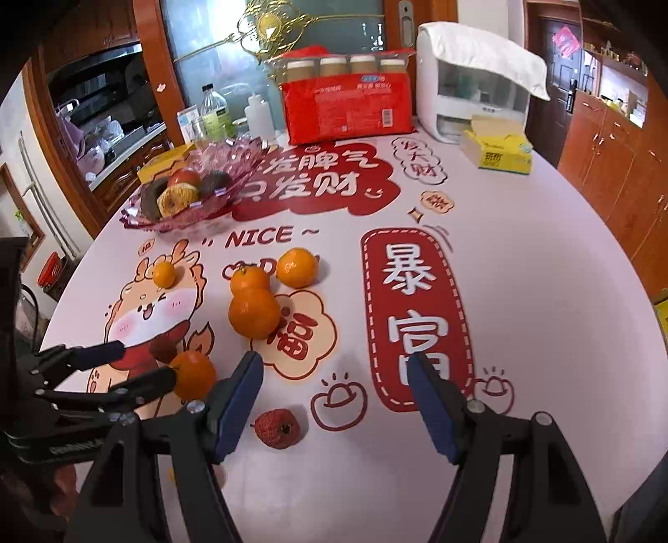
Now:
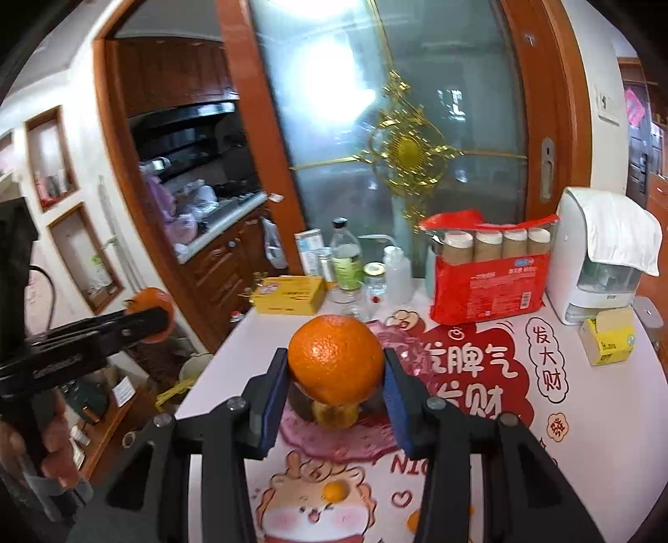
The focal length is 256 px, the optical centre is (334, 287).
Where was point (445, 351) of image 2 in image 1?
[298, 159]
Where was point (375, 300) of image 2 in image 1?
hidden
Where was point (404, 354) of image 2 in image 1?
[248, 154]
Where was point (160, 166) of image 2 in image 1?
[71, 107]
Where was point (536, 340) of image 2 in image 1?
[404, 148]
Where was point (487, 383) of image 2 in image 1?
[340, 171]
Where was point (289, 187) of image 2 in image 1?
[171, 76]
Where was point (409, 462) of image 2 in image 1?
[246, 234]
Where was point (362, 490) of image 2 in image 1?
[194, 271]
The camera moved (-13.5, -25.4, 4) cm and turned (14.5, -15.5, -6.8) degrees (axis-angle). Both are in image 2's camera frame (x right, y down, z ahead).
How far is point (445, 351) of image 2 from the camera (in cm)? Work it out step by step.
Match in image 1: (298, 159)
Lens distortion: too large to triangulate
Depth by eye ≈ 45.7 cm
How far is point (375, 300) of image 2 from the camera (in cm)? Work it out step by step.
Match in image 1: hidden, so can't triangulate
Depth by eye ≈ 62.0 cm
